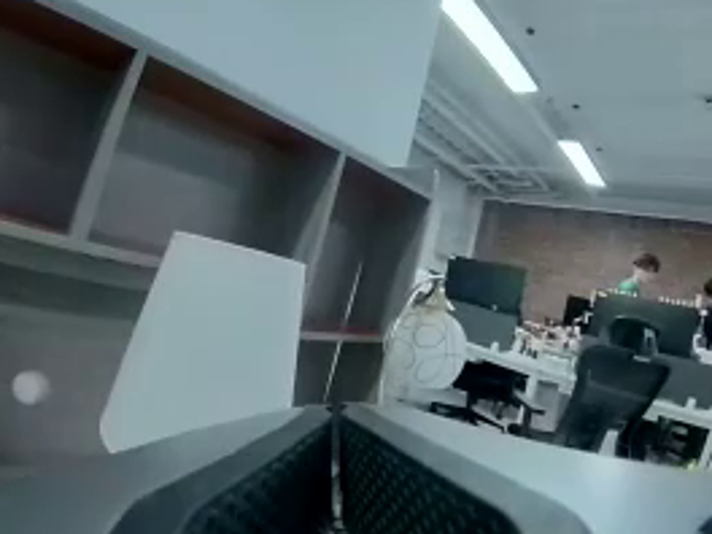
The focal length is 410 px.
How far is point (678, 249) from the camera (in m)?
4.155
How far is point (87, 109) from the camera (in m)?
0.441
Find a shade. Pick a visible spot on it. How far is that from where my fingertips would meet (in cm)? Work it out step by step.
Where the fingertips would meet: at (365, 402), depth ≈ 11.0 cm
Shade: at (206, 338), depth ≈ 25.8 cm
Ahead = object depth - fingertip depth = 25.8 - 11.0 = 14.8 cm
Right of the fingertips ≈ -9.5 cm
Down from the fingertips ≈ 2.8 cm
Total distance = sqrt(ahead^2 + right^2 + down^2) = sqrt(14.8^2 + (-9.5)^2 + 2.8^2) = 17.8 cm
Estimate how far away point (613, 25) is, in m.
2.120
